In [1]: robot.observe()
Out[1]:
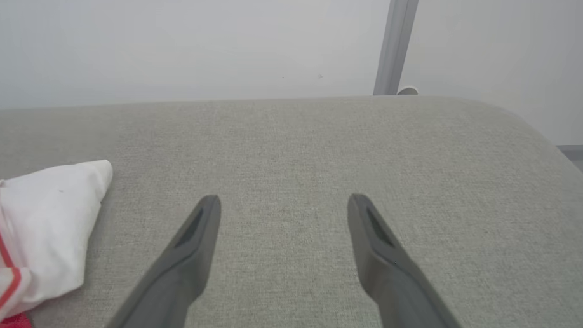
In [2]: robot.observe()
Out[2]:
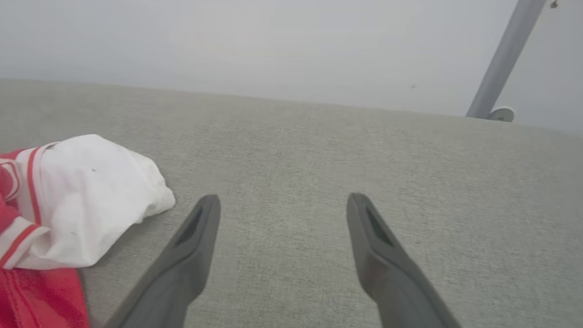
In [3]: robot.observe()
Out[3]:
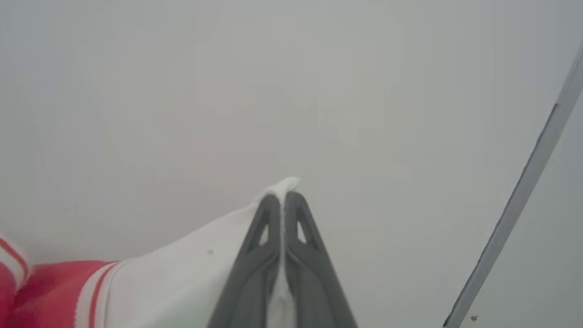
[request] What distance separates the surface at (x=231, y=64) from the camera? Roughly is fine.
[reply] 410mm
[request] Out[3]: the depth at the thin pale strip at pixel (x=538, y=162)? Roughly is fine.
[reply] 437mm
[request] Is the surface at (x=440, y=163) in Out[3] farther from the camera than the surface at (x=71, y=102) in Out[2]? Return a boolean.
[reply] True
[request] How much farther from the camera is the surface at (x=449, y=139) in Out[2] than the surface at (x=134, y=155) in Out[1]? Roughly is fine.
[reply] 51mm
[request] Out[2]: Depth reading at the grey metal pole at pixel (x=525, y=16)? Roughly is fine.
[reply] 476mm
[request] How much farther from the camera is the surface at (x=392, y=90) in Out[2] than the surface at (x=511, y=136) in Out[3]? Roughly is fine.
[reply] 112mm
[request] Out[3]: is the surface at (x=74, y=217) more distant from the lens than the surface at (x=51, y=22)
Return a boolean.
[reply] True
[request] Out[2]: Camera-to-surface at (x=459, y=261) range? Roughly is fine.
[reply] 232mm
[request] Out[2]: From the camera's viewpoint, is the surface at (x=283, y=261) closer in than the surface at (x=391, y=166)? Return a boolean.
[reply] True
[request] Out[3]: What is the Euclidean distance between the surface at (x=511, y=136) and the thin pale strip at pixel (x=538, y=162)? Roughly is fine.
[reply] 58mm
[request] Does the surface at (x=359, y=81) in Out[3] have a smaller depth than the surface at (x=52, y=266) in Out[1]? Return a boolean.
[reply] False
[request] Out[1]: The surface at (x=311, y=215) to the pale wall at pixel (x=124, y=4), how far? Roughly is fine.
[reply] 434mm
